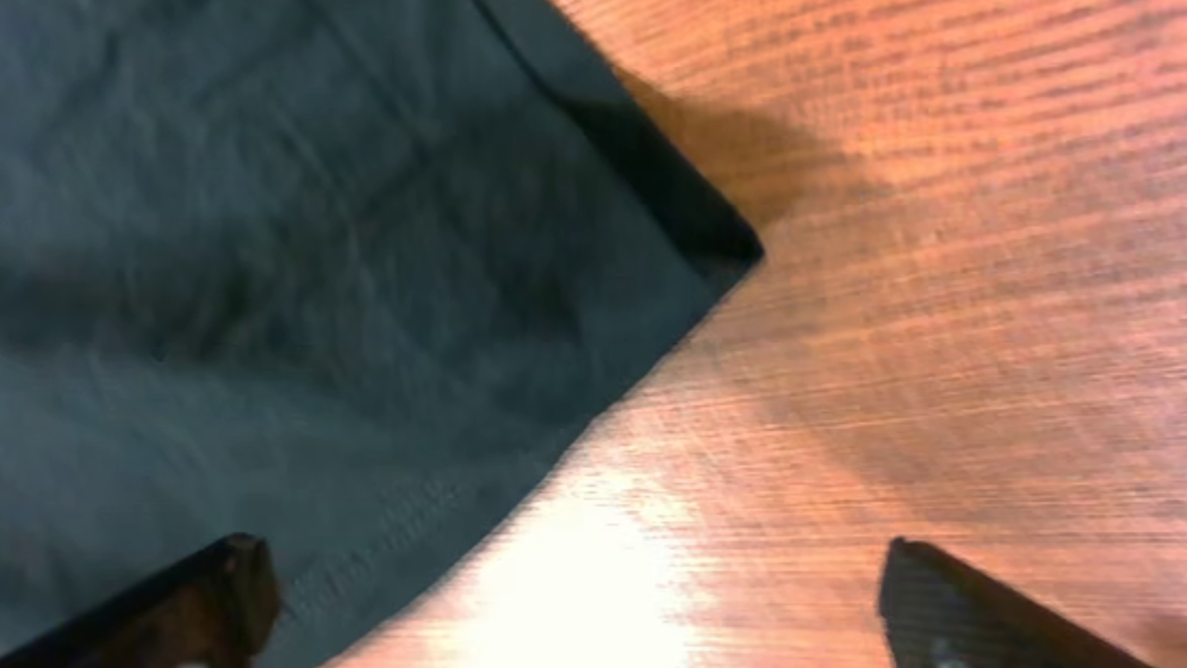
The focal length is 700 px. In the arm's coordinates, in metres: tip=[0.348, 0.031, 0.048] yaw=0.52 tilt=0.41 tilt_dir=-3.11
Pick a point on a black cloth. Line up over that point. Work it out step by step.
Black cloth: pixel (313, 238)
Where the gripper would land: (678, 415)
Error right in the image ≈ -0.089 m
Error up in the image ≈ 0.035 m
Image right, in the arm's axes = (cos(yaw), sin(yaw)) = (cos(0.52), sin(0.52)) = (0.868, 0.497)
Image up, in the arm's axes = (-sin(yaw), cos(yaw)) = (-0.497, 0.868)
Move = error right × image right + error up × image up = -0.089 × (0.868, 0.497) + 0.035 × (-0.497, 0.868) = (-0.095, -0.014) m
Target = tip + move = (0.348, 0.031) + (-0.095, -0.014) = (0.253, 0.017) m
Distance to move = √((-0.095)² + (-0.014)²) = 0.096 m
Lined up already (within 0.02 m)? 0.096 ≥ 0.02, so no
